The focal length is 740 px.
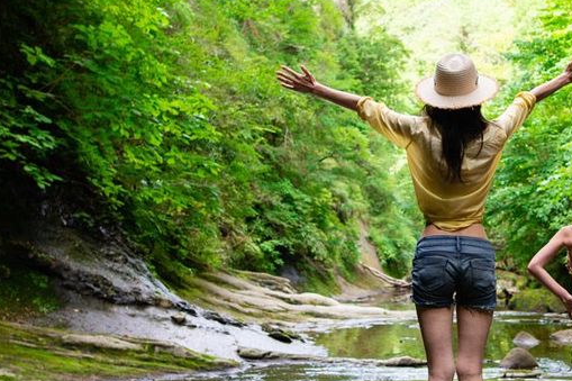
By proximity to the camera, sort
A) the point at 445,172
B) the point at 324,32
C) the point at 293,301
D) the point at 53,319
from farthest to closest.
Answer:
the point at 324,32 → the point at 293,301 → the point at 53,319 → the point at 445,172

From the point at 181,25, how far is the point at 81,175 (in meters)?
7.11

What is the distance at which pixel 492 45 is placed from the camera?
7068 cm

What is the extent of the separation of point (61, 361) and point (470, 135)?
23.7 feet

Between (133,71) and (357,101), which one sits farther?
(133,71)

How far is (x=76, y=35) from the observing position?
38.6ft

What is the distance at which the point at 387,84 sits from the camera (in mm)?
39491

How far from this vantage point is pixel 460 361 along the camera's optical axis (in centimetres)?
369

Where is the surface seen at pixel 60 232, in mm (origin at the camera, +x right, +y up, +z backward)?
(-3391, -610, -11904)

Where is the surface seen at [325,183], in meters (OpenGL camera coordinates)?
(1.70, 0.31, -30.81)

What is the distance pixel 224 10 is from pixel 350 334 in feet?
26.8

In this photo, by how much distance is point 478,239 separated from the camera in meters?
3.79

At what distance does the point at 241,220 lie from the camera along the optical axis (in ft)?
74.8

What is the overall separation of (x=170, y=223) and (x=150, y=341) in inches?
173

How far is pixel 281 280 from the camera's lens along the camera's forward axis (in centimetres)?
2364

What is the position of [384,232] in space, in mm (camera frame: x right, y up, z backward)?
(6277, -2570, -46192)

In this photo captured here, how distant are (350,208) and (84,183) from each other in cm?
2372

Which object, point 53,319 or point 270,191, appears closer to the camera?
point 53,319

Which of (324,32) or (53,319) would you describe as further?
(324,32)

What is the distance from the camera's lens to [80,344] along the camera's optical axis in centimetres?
1030

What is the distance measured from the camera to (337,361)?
12.4m

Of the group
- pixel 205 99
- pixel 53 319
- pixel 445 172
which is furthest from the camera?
pixel 205 99

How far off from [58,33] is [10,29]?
68 centimetres
